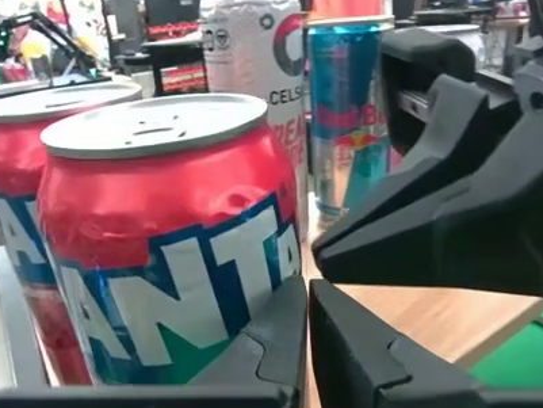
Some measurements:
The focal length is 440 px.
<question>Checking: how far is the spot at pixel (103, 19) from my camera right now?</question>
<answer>about 139 inches</answer>
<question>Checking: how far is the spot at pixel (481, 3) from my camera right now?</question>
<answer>about 152 inches</answer>
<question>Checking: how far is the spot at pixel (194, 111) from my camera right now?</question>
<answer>about 4 inches</answer>
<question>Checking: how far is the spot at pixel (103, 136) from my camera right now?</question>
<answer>about 4 inches</answer>
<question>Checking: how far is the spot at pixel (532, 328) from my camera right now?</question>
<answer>about 16 inches</answer>
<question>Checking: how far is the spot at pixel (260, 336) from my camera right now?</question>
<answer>about 3 inches</answer>
